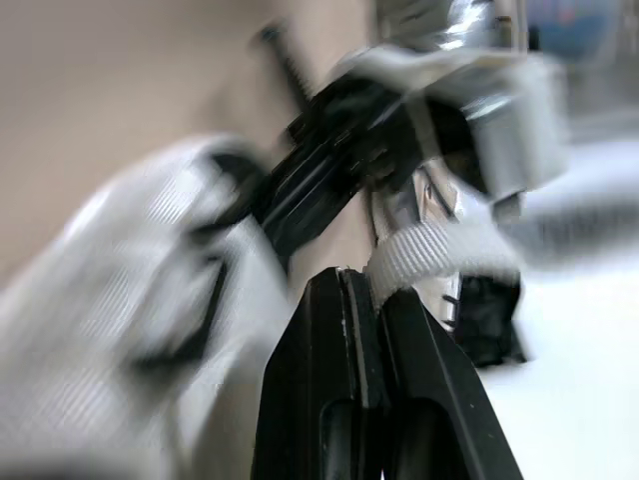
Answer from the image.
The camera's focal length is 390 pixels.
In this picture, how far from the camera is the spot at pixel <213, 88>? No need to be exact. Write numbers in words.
two hundred four millimetres
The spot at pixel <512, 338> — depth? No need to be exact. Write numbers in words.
seven hundred fifty-seven millimetres
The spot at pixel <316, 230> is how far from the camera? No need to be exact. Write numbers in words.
one hundred sixty-four millimetres
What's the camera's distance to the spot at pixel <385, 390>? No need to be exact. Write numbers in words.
sixty-one millimetres
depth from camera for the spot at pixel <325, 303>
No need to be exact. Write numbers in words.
seventy-two millimetres
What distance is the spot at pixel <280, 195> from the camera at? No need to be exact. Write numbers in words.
one hundred fifty-three millimetres
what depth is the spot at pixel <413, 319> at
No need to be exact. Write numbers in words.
sixty-eight millimetres
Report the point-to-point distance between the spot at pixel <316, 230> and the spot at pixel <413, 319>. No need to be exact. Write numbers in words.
ninety-nine millimetres
